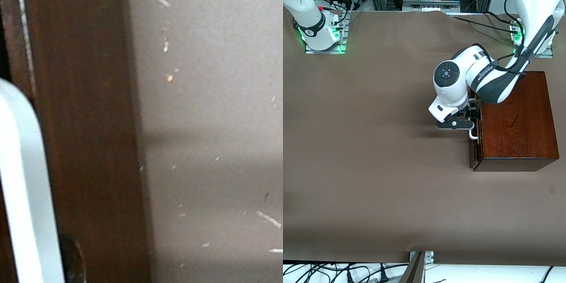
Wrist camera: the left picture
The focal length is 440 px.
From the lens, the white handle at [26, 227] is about 130 mm away.
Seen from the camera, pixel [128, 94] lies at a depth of 260 mm.
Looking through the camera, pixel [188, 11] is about 258 mm away.
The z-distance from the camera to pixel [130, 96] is 265 mm.
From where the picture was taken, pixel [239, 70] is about 253 mm away.
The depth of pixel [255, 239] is 263 mm.
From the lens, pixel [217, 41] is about 254 mm away.
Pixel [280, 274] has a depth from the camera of 262 mm.
